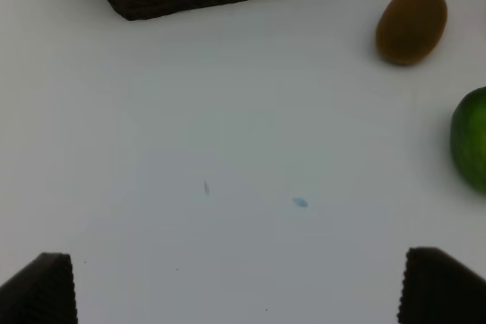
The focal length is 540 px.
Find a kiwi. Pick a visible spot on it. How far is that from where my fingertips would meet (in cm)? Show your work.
Where the fingertips would meet: pixel (237, 267), depth ≈ 12.4 cm
Kiwi: pixel (412, 24), depth ≈ 46.4 cm
Ahead = object depth - fingertip depth = 46.4 - 12.4 = 34.0 cm
Right of the fingertips ≈ 15.8 cm
Down from the fingertips ≈ -12.3 cm
Distance = √(ahead² + right² + down²) = √(34.0² + 15.8² + (-12.3)²) = 39.5 cm
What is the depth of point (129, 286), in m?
0.365
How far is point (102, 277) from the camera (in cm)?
36.8
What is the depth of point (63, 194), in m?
0.407
